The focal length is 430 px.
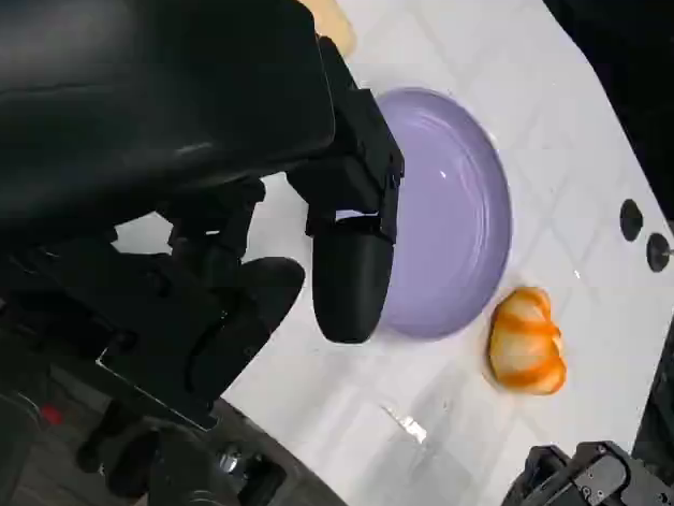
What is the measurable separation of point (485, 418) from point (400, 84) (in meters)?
0.314

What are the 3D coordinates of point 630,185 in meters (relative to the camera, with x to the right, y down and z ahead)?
(0.397, -0.092, 0.562)

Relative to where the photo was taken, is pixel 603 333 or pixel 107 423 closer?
pixel 603 333

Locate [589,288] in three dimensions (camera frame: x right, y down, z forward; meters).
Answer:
(0.304, 0.043, 0.501)

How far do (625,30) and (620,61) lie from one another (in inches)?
2.08

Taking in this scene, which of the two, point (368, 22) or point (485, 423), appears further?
point (485, 423)

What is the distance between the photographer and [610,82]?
75.6 centimetres

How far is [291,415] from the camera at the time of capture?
29.0 cm

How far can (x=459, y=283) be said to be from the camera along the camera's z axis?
371 millimetres

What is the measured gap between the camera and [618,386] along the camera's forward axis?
53.3 cm

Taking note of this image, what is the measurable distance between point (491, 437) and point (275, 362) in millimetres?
245

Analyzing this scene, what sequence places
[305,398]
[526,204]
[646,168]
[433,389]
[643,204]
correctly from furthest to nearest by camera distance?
[646,168] → [643,204] → [526,204] → [433,389] → [305,398]

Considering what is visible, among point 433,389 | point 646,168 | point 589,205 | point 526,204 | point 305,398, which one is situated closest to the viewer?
point 305,398

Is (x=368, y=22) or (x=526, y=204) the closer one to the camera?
(x=368, y=22)

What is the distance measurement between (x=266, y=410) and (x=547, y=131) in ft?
1.346

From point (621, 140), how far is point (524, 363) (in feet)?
1.212

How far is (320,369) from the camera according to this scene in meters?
0.304

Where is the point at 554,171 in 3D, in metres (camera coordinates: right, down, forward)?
(0.242, -0.091, 0.467)

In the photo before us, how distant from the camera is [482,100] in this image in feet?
1.328

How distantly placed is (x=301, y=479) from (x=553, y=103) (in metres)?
1.075

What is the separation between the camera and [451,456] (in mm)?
372

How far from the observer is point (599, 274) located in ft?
1.687

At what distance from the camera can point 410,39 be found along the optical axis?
35.7 centimetres
